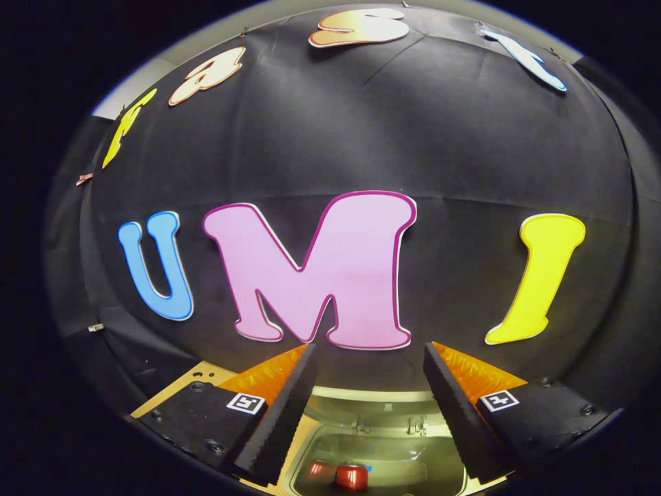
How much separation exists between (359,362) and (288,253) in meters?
0.28

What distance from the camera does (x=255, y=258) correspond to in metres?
0.34

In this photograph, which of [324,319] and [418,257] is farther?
[324,319]

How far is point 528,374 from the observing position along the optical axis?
12.51 inches

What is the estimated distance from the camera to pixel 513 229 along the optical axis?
0.766 feet

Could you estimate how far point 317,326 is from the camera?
360 mm

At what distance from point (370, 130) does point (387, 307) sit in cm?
29.0

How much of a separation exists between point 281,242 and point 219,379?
2.255 ft

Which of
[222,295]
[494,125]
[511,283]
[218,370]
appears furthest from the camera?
[218,370]

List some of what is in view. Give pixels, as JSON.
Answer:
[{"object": "red pop can", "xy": [351, 477]}]

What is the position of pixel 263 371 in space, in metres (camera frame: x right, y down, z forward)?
(-0.041, 0.077, 0.103)

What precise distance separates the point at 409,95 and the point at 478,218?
22.3 cm

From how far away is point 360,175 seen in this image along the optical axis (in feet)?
0.89

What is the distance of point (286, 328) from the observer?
380mm

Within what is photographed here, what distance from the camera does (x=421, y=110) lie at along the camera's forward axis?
22.8 cm

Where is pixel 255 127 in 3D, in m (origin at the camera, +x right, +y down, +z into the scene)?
(-0.129, -0.214, 0.289)

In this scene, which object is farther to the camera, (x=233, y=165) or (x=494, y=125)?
(x=233, y=165)

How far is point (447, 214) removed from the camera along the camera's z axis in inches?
10.09
